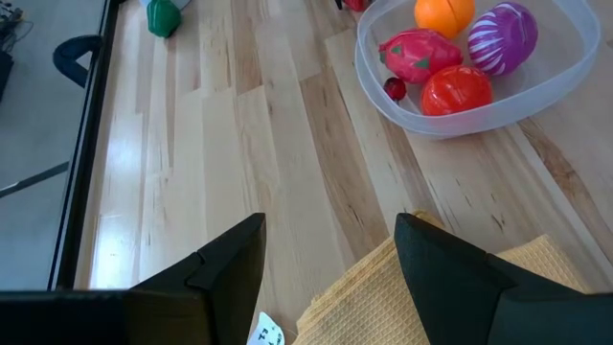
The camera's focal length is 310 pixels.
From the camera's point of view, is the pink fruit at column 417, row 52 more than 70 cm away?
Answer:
No
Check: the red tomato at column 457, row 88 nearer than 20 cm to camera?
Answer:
No
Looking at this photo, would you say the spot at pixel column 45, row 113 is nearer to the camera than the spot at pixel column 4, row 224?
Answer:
No
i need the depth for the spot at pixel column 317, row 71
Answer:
37.3 cm
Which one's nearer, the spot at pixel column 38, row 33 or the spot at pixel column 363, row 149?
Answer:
The spot at pixel column 363, row 149
